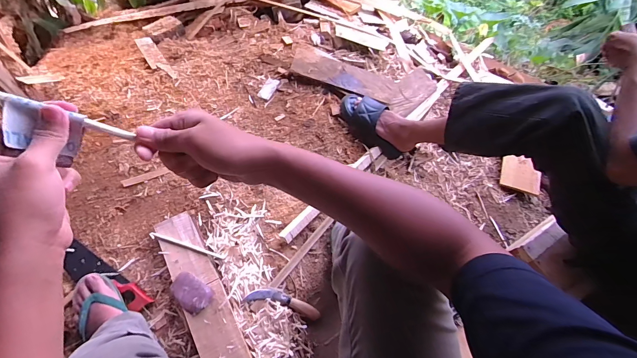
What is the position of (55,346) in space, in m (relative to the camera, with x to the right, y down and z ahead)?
(-0.229, 0.145, 0.273)

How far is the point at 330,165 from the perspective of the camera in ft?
1.110

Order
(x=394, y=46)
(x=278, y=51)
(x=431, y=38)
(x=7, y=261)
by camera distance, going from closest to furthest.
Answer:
(x=7, y=261)
(x=278, y=51)
(x=394, y=46)
(x=431, y=38)

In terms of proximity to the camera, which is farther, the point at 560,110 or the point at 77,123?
the point at 560,110

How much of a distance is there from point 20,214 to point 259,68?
1.005 meters

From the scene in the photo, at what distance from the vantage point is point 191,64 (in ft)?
3.649

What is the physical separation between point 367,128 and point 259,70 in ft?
1.529

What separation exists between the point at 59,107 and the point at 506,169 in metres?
1.128

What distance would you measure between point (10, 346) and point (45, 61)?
1.258 metres

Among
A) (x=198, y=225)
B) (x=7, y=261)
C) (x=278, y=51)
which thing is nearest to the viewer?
(x=7, y=261)

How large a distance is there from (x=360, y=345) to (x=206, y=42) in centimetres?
119.0

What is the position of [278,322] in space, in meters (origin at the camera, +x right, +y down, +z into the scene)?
(-0.096, 0.344, 0.752)

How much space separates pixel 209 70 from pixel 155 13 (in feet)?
1.259

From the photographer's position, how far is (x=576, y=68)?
4.666 ft

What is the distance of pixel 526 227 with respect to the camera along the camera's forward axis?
906 mm

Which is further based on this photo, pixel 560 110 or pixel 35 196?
pixel 560 110

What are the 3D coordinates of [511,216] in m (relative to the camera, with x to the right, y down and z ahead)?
(0.578, 0.113, 0.939)

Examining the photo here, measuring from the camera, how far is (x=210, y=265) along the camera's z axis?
2.523ft

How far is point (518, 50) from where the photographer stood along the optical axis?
1.740 meters

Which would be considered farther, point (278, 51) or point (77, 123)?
point (278, 51)

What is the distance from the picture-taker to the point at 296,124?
1.037m

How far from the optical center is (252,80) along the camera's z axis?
112.7cm

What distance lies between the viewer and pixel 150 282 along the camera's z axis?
30.75 inches
